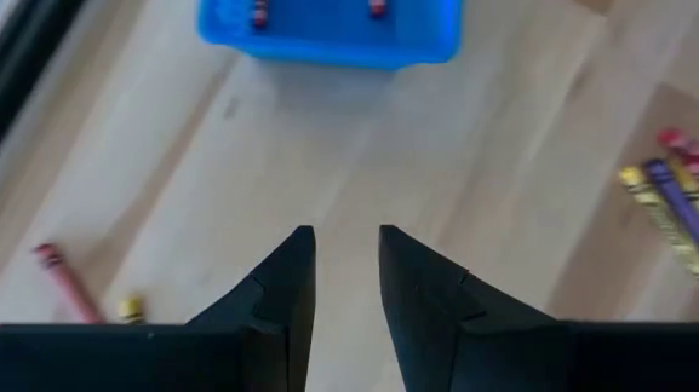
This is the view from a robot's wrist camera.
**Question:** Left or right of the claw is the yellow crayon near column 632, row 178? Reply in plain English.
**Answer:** From what I can see, right.

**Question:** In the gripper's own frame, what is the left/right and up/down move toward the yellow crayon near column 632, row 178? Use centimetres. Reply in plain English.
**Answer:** Move the gripper 17.3 cm to the right and 2.2 cm down.

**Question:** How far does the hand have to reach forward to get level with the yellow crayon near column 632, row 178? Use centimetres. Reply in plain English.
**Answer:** Approximately 11.4 cm.

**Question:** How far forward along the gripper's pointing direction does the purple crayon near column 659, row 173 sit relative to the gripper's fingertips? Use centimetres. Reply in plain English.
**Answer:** 11.4 cm from the fingertips.

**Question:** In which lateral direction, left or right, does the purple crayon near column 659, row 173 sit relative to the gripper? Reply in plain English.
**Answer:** That's right.

